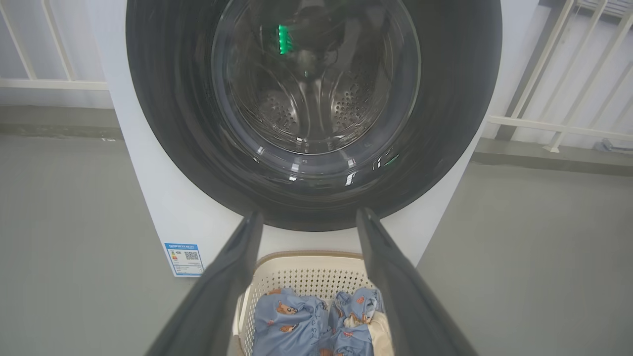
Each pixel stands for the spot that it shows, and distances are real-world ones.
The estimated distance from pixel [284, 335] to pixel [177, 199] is 0.311 metres.
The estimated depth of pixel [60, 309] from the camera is 0.480 metres.
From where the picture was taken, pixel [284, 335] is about 0.429 metres away.
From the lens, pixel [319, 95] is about 0.399 metres away.
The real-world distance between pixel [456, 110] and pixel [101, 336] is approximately 0.740 metres.
